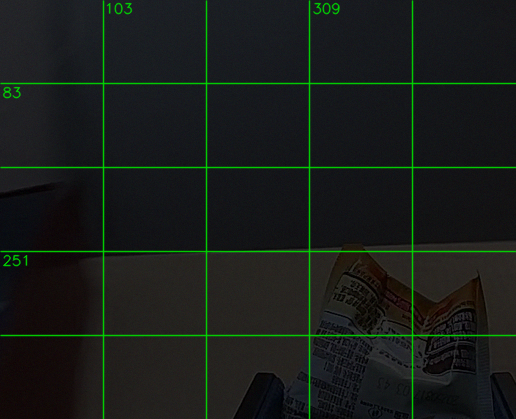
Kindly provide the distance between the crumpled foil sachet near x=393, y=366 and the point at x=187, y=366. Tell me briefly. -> They're about 23.0 cm apart.
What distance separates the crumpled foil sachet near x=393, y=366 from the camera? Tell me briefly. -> Estimated at 10.4 cm.
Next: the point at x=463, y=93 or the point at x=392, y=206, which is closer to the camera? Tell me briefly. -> The point at x=463, y=93 sits closer.
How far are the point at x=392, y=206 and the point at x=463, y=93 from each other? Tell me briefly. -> Somewhere around 22.2 cm.
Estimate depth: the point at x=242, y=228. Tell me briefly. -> It's roughly 81.9 cm from the lens.
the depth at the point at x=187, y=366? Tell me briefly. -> Close to 31.0 cm.
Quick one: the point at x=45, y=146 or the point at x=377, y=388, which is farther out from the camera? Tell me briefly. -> Looks like the point at x=45, y=146.
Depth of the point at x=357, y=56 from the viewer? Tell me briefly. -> The point at x=357, y=56 sits about 63.8 cm away.
